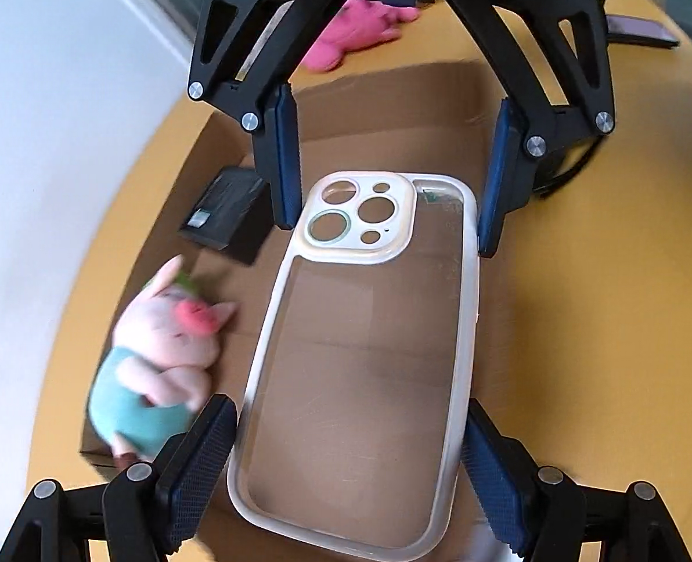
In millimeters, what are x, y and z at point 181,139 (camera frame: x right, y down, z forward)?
(-349, -308, 664)

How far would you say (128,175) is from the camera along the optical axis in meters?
0.721

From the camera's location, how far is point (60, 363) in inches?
20.57

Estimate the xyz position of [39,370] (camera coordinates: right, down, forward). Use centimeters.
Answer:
(-65.2, 17.6, 53.1)

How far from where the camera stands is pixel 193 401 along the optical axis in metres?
0.316

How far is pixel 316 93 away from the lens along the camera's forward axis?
0.360m

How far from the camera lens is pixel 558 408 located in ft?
0.721

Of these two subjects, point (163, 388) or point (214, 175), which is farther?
point (214, 175)

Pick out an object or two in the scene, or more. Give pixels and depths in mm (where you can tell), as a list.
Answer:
- open cardboard box [396, 108]: 357 mm
- small black box [227, 213]: 378 mm
- yellow table [640, 341]: 211 mm
- clear phone case [367, 364]
- bright pink plush [355, 36]: 486 mm
- pink pig plush [164, 364]: 291 mm

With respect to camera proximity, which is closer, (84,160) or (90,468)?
(90,468)

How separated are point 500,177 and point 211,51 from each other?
135 mm

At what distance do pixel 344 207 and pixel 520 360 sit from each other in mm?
184

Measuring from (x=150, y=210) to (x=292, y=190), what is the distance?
0.540m

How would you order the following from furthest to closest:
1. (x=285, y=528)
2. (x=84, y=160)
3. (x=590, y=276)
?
(x=84, y=160), (x=590, y=276), (x=285, y=528)

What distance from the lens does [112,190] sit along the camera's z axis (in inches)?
27.95

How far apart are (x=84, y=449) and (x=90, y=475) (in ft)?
0.598

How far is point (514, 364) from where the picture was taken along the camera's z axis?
0.248 metres

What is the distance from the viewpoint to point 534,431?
8.66 inches
